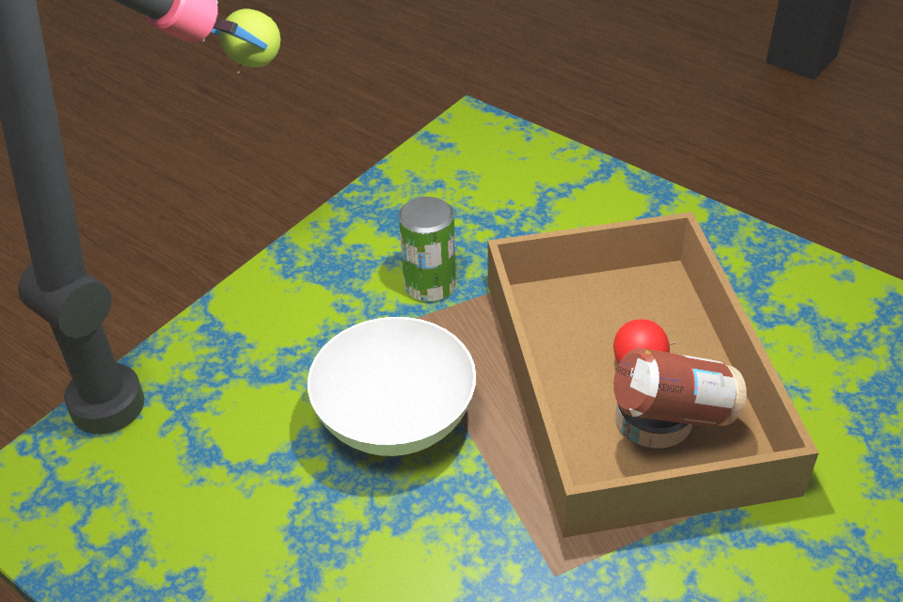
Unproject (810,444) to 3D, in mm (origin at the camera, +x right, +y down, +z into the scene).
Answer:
(362, 145, 1096)

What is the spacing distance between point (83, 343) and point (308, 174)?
161.5cm

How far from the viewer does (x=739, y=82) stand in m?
2.955

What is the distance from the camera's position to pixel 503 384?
1.261 m

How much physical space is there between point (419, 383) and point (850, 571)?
1.635ft

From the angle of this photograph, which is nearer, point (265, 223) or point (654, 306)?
point (654, 306)

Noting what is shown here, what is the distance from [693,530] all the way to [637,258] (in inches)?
15.43

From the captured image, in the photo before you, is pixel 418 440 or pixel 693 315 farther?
pixel 693 315

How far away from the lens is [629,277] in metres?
1.377

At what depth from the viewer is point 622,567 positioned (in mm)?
1088

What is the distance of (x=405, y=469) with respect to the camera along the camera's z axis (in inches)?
46.41

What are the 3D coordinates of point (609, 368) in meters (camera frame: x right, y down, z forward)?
(0.185, 0.079, 1.270)

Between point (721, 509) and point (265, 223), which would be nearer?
point (721, 509)

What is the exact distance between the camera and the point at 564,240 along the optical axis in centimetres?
133.6

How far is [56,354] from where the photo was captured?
90.78 inches

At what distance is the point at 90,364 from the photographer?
1.166 meters

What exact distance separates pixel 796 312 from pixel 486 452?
435mm
